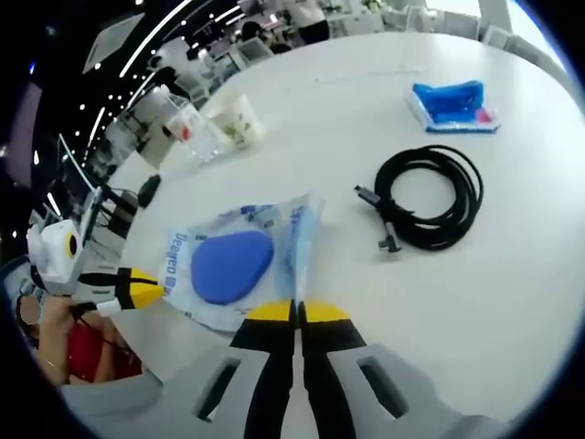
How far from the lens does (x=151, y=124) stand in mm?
3451

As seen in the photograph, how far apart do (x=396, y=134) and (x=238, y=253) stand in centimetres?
21.6

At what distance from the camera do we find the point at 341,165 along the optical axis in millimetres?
204

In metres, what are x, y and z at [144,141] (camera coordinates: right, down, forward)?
(-4.031, -1.982, 3.702)

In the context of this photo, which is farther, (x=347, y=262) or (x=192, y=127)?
(x=192, y=127)

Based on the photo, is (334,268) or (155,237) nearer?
(334,268)

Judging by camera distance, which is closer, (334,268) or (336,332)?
(336,332)

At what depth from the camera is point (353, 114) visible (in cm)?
24.1

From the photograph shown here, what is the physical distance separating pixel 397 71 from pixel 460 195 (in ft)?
1.046

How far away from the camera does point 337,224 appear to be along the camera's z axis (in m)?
0.171

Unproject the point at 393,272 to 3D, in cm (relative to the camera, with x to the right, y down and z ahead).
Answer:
(7.4, 4.3, 13.1)

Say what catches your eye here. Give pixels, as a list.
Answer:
- coiled black cable (427, 196)
- blue packet (450, 103)

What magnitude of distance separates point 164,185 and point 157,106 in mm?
209

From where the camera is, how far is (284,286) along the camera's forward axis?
12.8 centimetres

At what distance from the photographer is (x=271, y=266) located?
0.474ft

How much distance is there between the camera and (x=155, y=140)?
3.810 meters

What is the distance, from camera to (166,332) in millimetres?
180

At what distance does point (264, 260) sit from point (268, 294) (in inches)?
1.06
